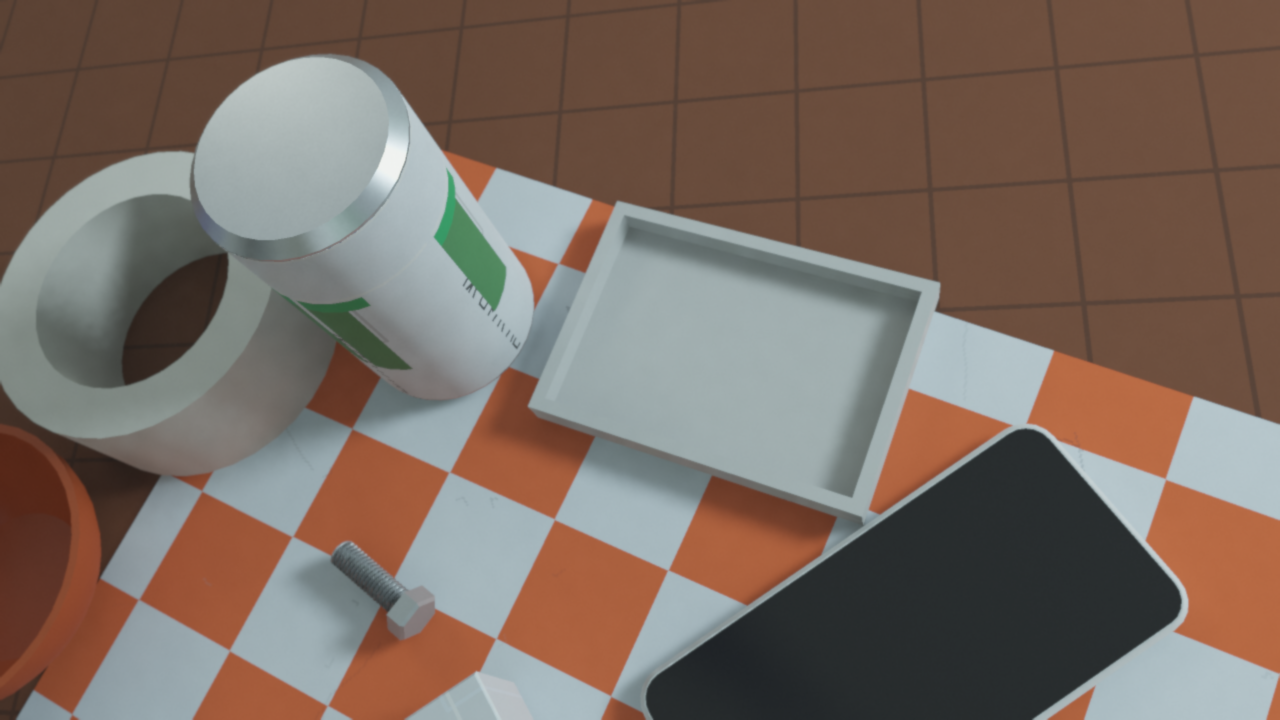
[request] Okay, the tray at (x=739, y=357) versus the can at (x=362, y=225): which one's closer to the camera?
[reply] the can
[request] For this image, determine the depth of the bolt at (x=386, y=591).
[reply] approx. 36.4 centimeters
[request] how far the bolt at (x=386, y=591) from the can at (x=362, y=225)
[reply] approx. 13.6 centimeters
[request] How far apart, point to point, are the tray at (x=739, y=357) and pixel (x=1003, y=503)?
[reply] approx. 9.9 centimeters
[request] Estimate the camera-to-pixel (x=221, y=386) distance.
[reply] approx. 36.8 centimeters
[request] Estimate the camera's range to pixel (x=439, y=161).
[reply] approx. 32.0 centimeters
